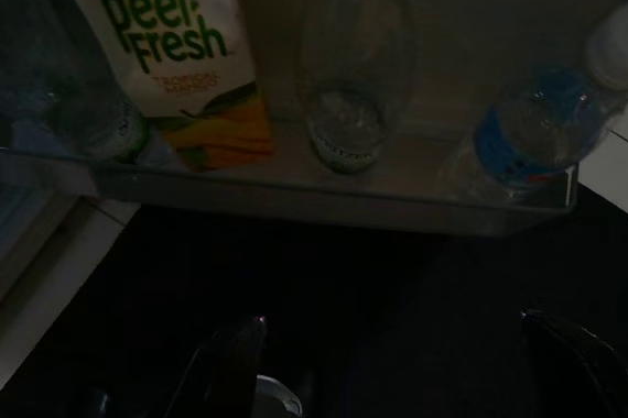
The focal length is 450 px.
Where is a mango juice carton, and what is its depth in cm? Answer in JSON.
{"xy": [177, 51], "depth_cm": 19.9}
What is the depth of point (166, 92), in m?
0.223
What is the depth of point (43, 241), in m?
0.598
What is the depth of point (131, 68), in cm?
20.5
